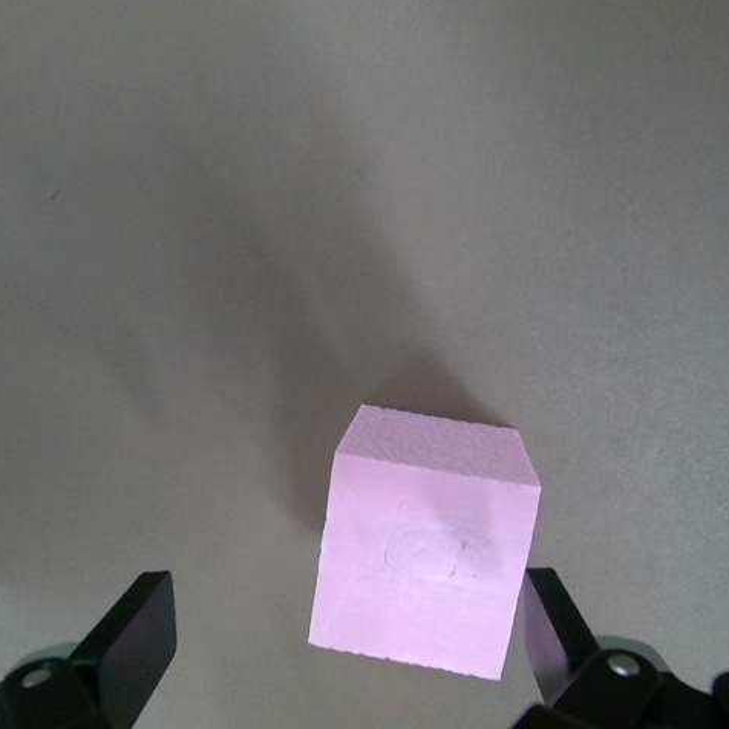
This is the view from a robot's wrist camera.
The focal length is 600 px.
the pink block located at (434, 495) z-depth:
7 inches
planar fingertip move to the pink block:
1 inch right; 1 inch up
